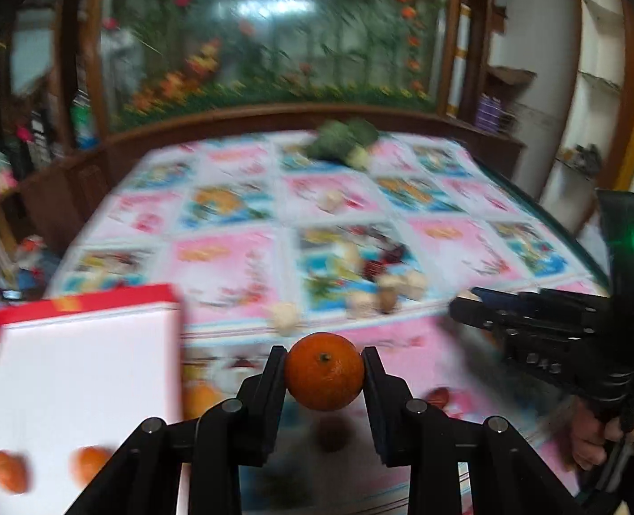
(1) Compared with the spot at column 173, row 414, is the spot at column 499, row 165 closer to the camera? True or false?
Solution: false
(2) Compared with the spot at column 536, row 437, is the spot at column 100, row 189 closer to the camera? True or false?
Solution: false
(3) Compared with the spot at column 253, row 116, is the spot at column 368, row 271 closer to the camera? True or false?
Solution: true
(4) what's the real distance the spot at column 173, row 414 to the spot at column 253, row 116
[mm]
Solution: 1272 mm
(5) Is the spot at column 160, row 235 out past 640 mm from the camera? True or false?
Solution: false
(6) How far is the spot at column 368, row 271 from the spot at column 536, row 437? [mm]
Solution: 222 mm
